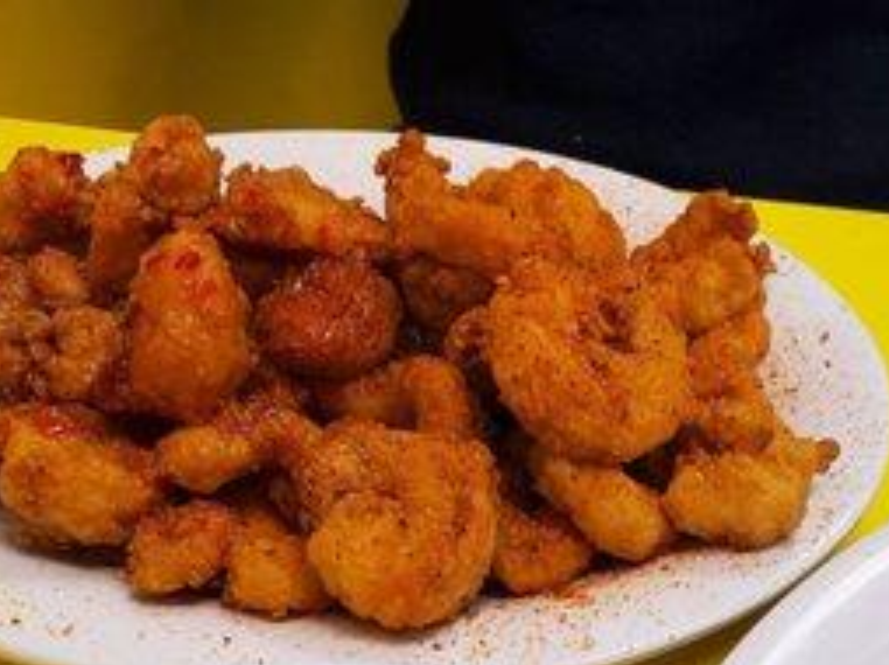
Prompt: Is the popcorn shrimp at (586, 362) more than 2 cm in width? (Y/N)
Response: Y.

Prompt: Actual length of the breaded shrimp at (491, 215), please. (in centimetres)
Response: 5.3

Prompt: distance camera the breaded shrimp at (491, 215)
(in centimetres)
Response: 59.8

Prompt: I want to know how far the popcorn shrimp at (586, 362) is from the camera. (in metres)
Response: 0.577

